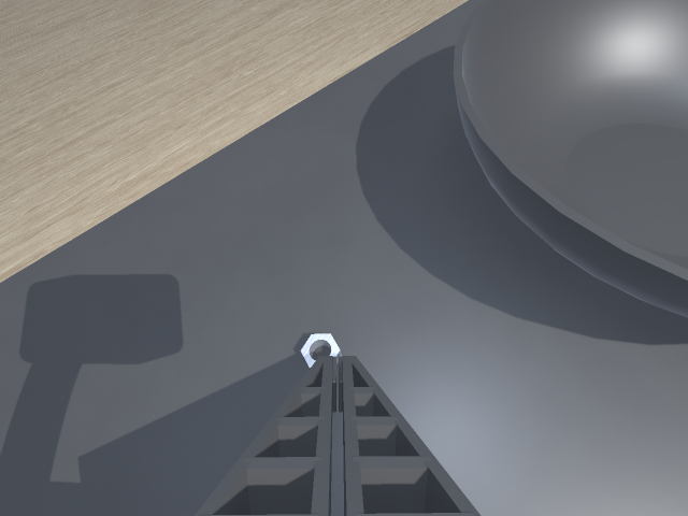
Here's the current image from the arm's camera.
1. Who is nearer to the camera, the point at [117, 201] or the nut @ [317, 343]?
nut @ [317, 343]
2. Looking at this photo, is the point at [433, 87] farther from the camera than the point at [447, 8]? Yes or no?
no
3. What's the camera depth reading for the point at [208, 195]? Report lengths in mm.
199
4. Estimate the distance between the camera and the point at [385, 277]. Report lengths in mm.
161
